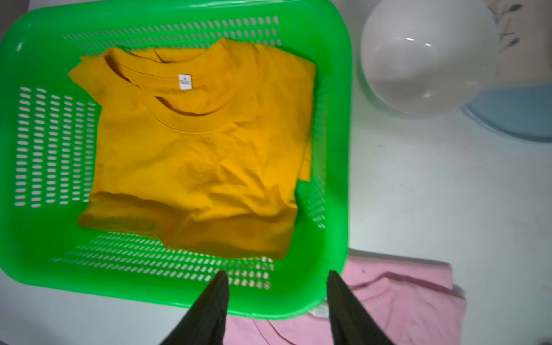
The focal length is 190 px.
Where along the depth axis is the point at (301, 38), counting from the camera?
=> 19.8 centimetres.
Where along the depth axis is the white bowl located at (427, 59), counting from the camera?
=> 22.4 centimetres.
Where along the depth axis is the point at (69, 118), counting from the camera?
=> 25.1 centimetres.
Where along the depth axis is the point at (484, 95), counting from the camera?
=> 22.5 centimetres.
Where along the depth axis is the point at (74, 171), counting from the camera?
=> 25.9 centimetres.
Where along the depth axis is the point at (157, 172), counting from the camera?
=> 25.5 centimetres.
